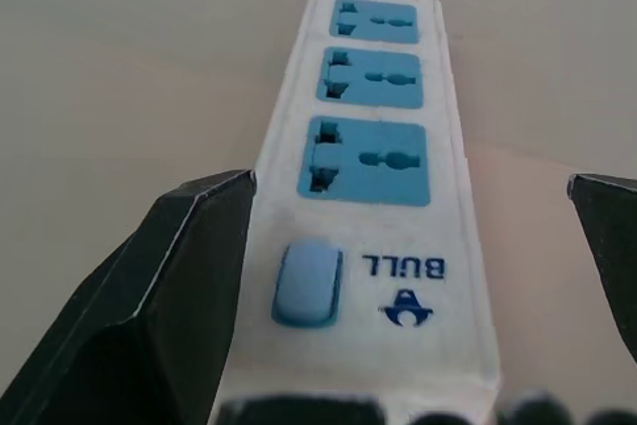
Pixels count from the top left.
Is the breadth of the blue switch at pixel [309, 269] smaller than 2.4 cm?
Yes
